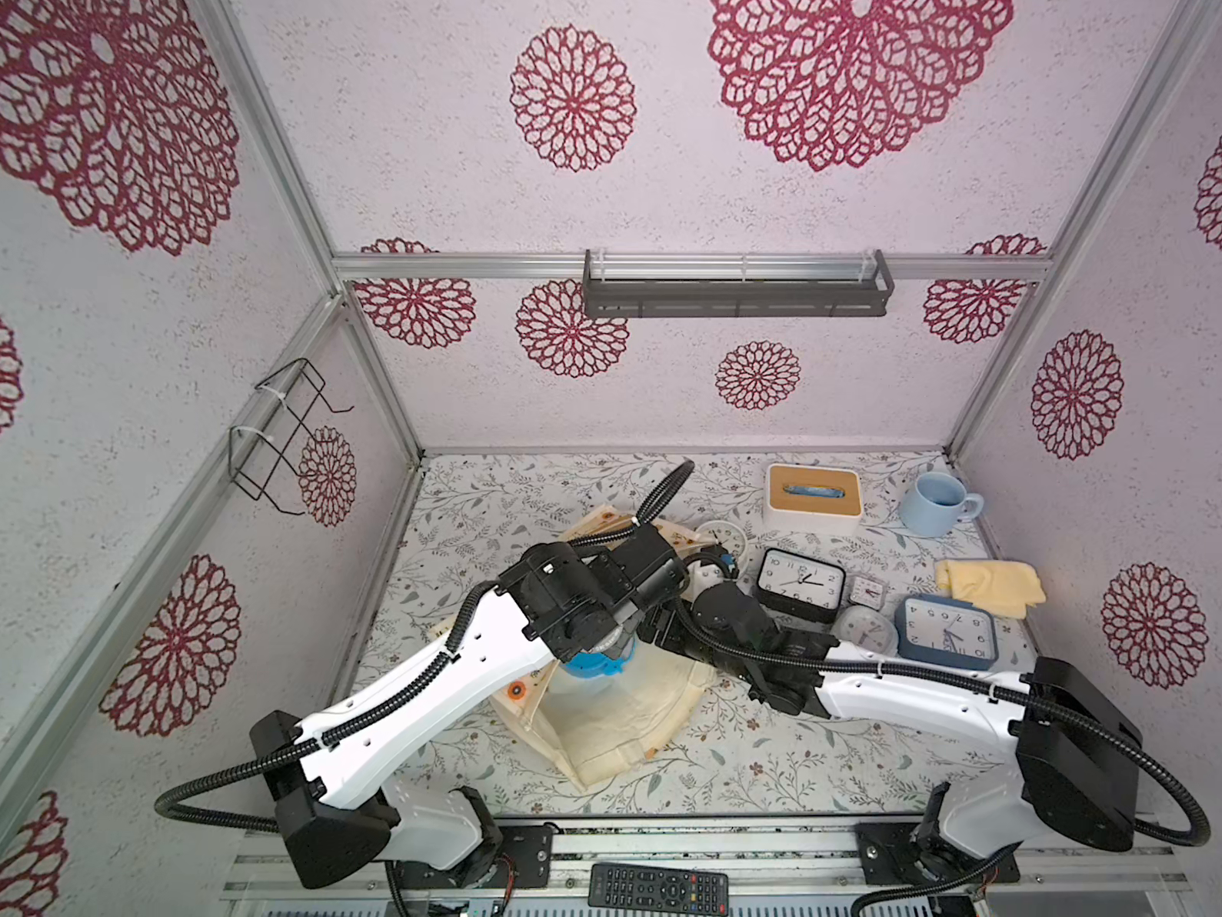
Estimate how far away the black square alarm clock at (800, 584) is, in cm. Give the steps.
Endpoints: (757, 570), (843, 598)
Real size ≈ 15.1 cm
Size in pixels = √((843 - 757)² + (598 - 570)²) = 90 px
Focal length ≈ 570 px
Depth = focal length × real size / size in pixels = 570 × 15.1 / 90 = 95.6 cm
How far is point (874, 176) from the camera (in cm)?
85.6
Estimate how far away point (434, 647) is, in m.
0.431
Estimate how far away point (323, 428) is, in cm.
96.0
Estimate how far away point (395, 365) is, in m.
1.103
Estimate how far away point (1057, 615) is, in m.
0.983
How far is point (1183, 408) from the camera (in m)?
0.742
